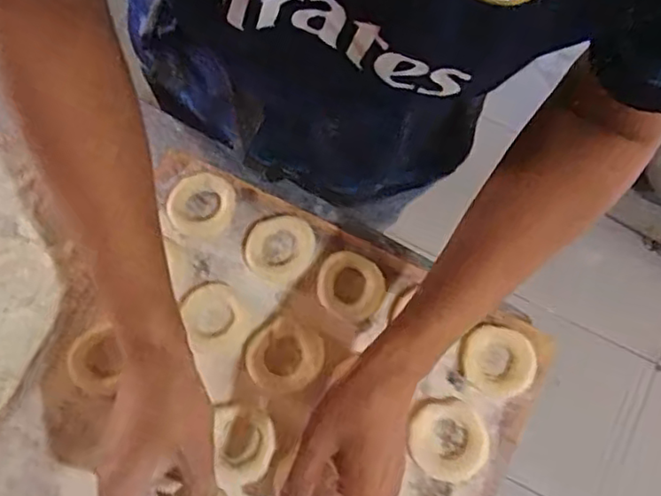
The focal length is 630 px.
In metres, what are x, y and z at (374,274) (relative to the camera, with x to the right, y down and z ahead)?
(0.042, 0.025, 0.608)

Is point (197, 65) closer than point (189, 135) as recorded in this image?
Yes

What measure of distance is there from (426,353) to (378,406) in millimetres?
53

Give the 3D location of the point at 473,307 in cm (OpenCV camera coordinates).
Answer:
(10.7, 4.5, 47.4)

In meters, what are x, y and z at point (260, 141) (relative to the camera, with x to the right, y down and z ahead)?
(-0.066, -0.101, 0.596)

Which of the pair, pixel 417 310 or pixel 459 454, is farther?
pixel 459 454

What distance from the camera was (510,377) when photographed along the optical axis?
0.59 metres

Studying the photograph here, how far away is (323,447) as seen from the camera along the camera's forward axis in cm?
46.4

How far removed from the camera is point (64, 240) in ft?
2.03

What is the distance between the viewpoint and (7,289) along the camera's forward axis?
595 millimetres

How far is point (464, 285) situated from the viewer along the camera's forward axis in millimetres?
478

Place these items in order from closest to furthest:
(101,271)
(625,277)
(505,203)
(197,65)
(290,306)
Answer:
1. (101,271)
2. (505,203)
3. (197,65)
4. (290,306)
5. (625,277)

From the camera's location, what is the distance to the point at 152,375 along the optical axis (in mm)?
440

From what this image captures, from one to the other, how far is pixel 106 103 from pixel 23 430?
12.54 inches

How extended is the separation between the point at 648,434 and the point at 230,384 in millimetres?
1284

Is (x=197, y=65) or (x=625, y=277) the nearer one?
(x=197, y=65)

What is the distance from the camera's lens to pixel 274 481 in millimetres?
549

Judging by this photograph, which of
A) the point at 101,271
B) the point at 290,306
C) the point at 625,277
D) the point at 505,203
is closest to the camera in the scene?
the point at 101,271

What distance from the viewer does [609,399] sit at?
1.53 metres

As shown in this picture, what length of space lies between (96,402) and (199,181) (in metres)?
0.23

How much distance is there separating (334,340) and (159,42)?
30.4 cm

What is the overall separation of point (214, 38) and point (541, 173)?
271 mm

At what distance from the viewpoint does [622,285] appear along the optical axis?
1.58 meters
